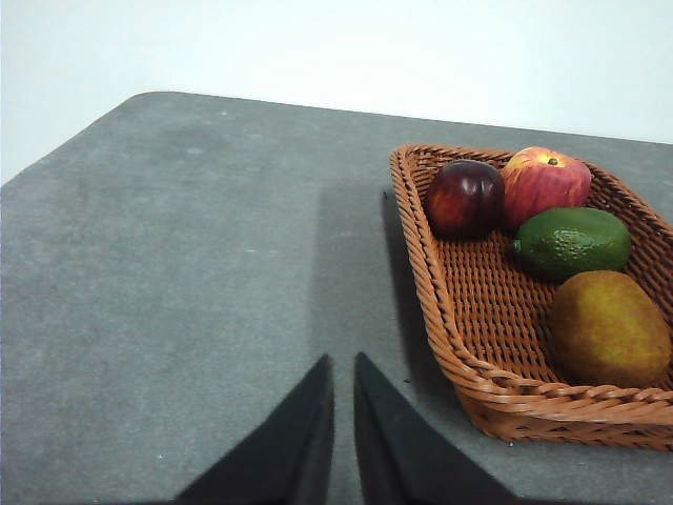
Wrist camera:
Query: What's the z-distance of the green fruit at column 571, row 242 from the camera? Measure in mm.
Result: The camera sees the green fruit at column 571, row 242 at a depth of 331 mm.
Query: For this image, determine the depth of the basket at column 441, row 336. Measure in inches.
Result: Looking through the camera, the basket at column 441, row 336 is about 8.7 in away.
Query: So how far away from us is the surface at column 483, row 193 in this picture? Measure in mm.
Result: In camera coordinates, the surface at column 483, row 193 has a depth of 372 mm.
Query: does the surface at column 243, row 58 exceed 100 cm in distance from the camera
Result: no
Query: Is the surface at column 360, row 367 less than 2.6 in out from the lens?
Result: no
